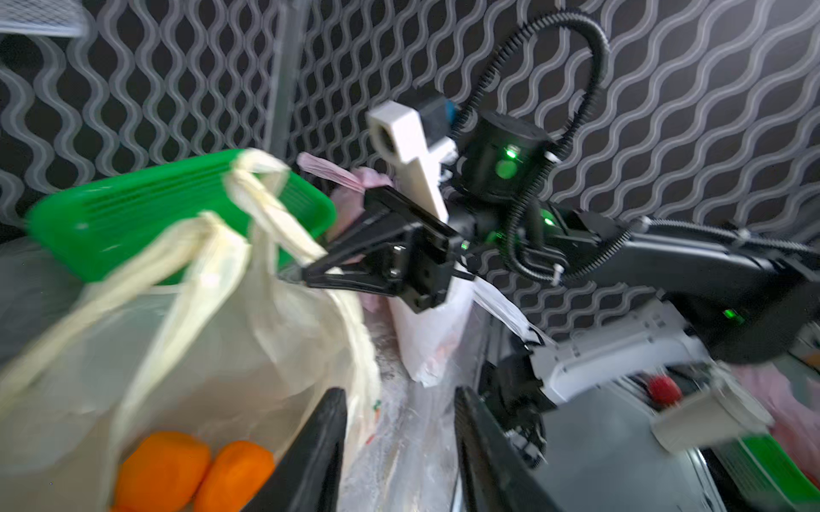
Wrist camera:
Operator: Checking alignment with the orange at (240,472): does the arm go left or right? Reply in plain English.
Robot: left
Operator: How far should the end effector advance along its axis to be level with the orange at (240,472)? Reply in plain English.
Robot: Something like 9.8 cm.
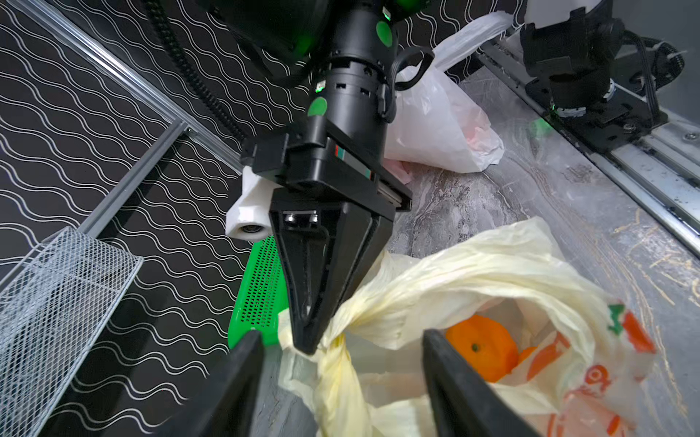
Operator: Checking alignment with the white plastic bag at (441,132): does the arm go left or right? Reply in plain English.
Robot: right
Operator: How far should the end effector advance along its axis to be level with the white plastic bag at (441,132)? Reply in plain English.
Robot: Something like 33.2 cm.
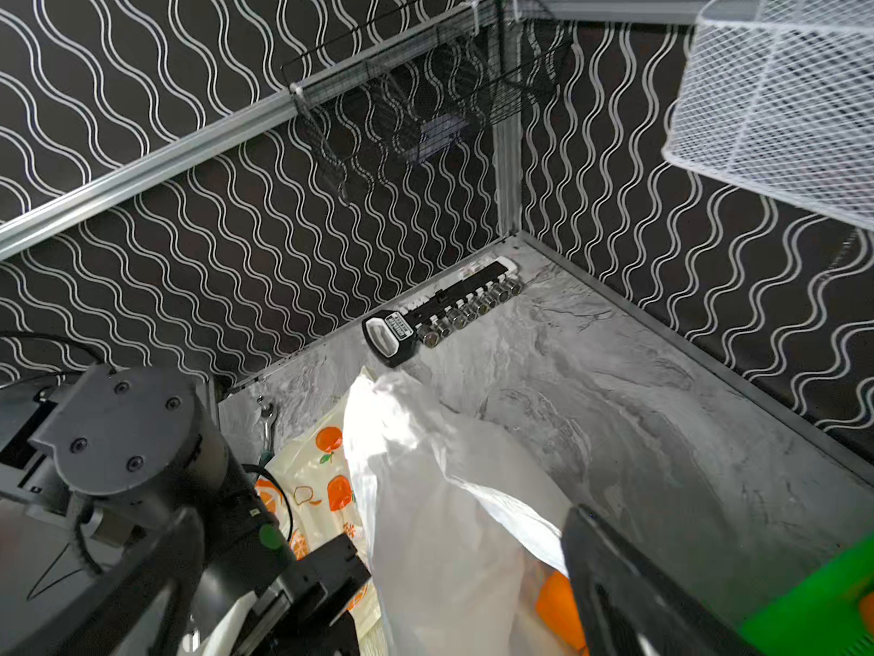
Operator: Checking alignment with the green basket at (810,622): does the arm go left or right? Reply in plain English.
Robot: right
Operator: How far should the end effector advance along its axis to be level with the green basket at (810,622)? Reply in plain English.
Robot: Something like 9.9 cm.
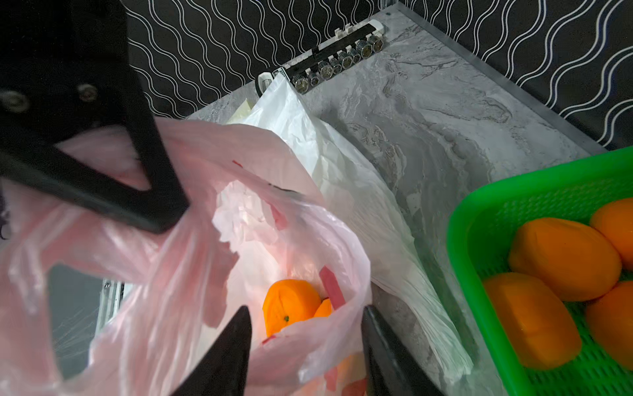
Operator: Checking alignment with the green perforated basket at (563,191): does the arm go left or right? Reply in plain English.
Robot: right
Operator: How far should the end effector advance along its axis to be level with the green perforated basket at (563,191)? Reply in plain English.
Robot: Something like 13.4 cm.
